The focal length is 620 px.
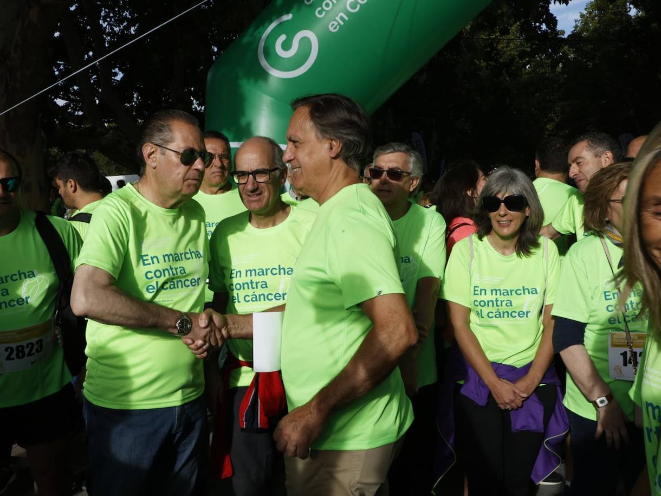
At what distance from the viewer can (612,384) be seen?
9.20 ft

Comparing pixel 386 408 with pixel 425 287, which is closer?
pixel 386 408

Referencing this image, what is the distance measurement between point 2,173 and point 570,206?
3.60m

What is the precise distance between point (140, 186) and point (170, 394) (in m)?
0.92

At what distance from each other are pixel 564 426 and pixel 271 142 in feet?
6.91

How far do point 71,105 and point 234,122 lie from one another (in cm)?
1029

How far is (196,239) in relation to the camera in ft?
9.20

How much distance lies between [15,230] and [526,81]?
1433 inches

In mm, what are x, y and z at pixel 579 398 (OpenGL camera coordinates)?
(1151, -694, -2896)

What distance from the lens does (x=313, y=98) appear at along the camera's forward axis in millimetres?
2165

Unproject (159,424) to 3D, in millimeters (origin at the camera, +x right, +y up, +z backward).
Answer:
(-718, -742, -2609)

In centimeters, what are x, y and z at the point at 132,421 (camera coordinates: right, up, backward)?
(-82, -72, -258)

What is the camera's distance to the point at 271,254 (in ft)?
9.65

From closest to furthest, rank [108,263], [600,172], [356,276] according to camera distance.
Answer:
1. [356,276]
2. [108,263]
3. [600,172]

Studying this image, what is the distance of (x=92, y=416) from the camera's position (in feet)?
8.70

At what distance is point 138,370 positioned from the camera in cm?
257

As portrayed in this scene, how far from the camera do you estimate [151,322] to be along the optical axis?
2.47 m

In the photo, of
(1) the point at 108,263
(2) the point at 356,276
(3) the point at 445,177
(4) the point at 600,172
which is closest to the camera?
(2) the point at 356,276

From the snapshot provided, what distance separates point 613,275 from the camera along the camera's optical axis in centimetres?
274

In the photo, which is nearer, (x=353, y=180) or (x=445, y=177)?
(x=353, y=180)

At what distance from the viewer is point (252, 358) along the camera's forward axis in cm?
278

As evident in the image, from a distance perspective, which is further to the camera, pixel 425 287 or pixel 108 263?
pixel 425 287

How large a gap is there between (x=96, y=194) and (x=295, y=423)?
11.0 ft
